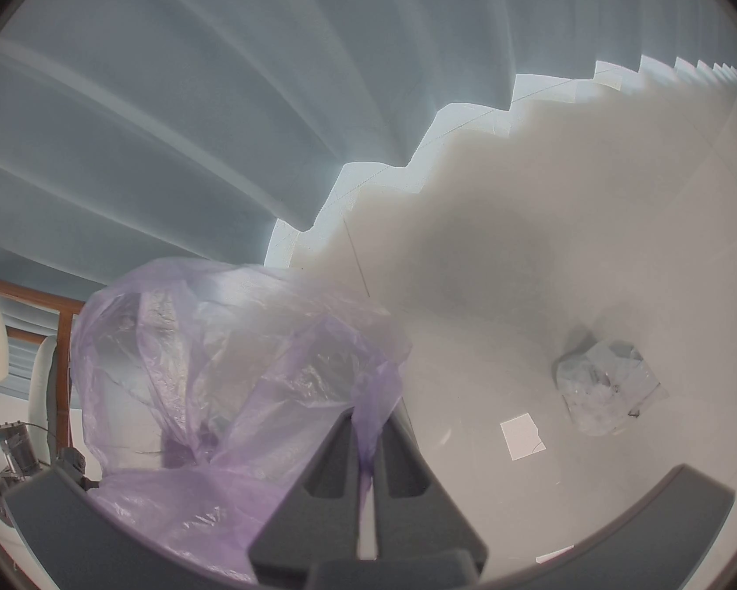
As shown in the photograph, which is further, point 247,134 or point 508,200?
point 508,200

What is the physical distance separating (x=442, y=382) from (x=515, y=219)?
0.243 m

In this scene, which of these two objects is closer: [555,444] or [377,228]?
[555,444]

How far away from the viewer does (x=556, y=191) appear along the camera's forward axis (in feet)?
0.813

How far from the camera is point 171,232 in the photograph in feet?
0.960

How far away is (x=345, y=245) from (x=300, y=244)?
4.70 inches

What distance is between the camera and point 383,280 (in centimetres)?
35.0

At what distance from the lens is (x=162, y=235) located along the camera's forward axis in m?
0.282

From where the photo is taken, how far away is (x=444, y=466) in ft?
0.795

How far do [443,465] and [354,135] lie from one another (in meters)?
0.485

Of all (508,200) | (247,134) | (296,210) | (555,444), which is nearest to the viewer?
(555,444)

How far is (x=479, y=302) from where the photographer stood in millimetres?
276

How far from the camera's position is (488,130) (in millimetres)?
318

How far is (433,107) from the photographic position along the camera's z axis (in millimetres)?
309

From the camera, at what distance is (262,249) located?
1.482 ft

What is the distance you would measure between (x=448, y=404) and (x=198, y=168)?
522 millimetres

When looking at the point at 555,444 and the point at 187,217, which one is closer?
the point at 555,444

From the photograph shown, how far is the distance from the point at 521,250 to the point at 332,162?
342 mm

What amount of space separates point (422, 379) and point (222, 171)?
38.8cm

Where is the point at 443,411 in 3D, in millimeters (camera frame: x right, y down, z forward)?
(96, 150, 265)

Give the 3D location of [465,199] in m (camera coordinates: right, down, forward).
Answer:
(0.148, -0.145, 0.315)

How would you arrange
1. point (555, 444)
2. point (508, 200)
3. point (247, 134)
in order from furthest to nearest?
point (508, 200), point (247, 134), point (555, 444)

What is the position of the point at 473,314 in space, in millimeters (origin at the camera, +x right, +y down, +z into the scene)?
(135, 25, 276)
